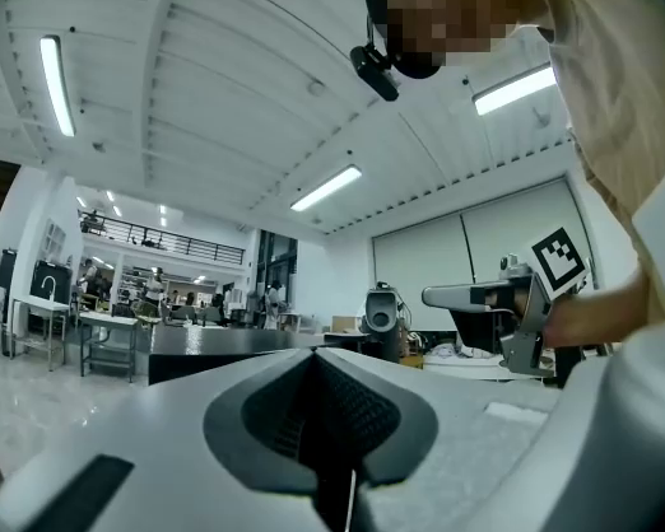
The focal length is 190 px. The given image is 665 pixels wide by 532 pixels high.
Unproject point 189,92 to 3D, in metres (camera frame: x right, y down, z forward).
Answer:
(-1.372, -1.687, 1.140)

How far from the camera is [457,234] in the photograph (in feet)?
8.49

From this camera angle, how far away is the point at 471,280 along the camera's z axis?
8.105ft

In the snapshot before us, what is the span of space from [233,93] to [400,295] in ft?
11.56

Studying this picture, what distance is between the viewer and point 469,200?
2.42 meters

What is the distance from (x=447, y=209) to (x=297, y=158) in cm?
230.9

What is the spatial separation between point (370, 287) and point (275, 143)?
2.75 meters

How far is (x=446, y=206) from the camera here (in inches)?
104.01

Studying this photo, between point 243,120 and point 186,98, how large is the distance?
65.8 centimetres

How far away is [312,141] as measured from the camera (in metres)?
2.01

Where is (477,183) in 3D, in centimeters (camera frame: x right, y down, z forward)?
(213.0, -115.0, 232.6)

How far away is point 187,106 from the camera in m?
1.28

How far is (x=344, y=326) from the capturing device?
381.1 cm

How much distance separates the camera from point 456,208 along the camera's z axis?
2.55m

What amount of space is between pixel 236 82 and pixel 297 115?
2.278 ft

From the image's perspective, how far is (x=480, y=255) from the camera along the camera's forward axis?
2.39 metres

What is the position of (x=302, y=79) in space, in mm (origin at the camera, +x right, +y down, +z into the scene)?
(-235, -1660, 1256)
